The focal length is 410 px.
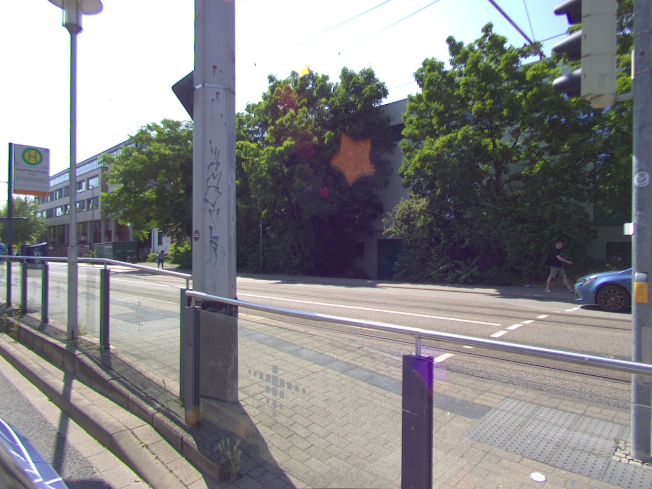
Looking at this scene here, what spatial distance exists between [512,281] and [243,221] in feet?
55.1

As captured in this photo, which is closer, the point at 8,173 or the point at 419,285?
the point at 8,173

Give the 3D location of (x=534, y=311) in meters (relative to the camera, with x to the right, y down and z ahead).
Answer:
(4.51, 1.39, 8.60)

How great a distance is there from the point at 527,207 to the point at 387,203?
41.1 feet

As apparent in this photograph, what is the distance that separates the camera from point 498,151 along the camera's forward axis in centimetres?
1466

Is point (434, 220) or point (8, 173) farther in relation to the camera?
point (434, 220)

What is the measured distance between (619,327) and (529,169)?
1296 cm

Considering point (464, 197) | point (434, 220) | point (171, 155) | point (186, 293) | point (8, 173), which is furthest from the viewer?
point (171, 155)

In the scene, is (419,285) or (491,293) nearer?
(491,293)

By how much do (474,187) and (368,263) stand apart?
1208cm

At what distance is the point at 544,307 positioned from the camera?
1019 cm

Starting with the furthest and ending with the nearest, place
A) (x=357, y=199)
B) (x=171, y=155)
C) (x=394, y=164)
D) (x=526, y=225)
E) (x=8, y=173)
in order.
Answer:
(x=171, y=155), (x=394, y=164), (x=357, y=199), (x=526, y=225), (x=8, y=173)

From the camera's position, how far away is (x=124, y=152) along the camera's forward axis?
30257 mm

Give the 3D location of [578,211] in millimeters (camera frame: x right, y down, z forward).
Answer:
(9035, -1159, 14174)

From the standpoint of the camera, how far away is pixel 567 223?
14.0m

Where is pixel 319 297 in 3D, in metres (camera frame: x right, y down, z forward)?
(-0.18, 1.47, 11.62)

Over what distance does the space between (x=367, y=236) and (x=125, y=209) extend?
714 inches

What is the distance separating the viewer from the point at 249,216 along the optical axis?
27609mm

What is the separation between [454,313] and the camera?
8.29m

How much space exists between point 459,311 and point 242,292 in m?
7.19

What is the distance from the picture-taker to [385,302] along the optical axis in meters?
10.4

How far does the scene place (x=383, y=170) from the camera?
25.1 m

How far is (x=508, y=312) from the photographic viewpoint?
8455mm
